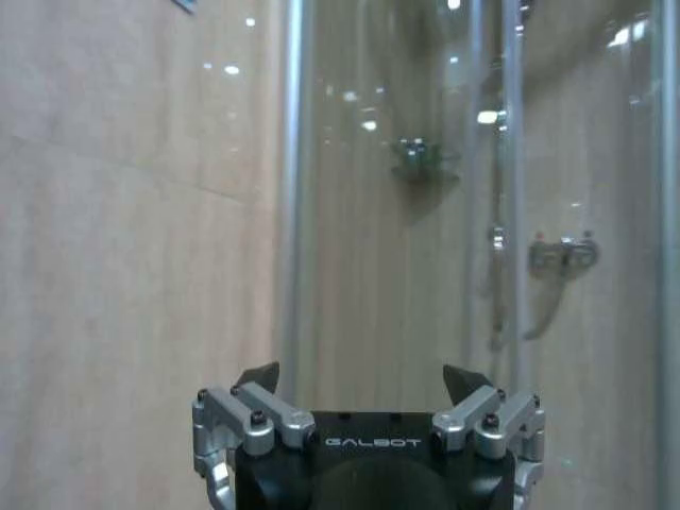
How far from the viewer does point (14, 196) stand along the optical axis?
0.391 metres

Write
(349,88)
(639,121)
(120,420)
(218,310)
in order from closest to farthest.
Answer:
(120,420) < (218,310) < (349,88) < (639,121)

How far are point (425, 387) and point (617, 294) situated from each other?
26.57 inches

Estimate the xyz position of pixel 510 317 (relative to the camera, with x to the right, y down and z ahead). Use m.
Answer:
(0.272, 0.077, 0.570)

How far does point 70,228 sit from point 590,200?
4.493ft

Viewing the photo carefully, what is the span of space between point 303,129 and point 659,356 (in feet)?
3.835

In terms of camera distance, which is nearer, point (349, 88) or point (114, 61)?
point (114, 61)

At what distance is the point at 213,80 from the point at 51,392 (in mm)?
437

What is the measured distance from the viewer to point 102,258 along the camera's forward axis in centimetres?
46.5

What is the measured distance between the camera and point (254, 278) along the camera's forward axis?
2.318 ft

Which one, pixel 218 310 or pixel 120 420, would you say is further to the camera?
pixel 218 310

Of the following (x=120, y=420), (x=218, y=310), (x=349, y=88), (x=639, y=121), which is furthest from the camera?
(x=639, y=121)

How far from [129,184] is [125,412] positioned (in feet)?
0.801

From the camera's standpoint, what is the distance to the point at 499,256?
577 millimetres

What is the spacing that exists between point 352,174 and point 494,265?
1.090 ft

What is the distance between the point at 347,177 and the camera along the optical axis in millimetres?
770

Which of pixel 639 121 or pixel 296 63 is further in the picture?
pixel 639 121

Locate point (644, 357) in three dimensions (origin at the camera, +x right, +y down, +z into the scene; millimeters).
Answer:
(915, 237, 1057)

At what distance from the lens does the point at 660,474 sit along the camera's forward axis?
1036 millimetres

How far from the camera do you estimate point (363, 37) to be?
761mm

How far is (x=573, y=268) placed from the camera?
1.157 m

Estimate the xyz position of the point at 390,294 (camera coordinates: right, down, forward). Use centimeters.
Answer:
(16.6, 10.9, 127.5)

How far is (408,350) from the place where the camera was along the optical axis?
1.391m
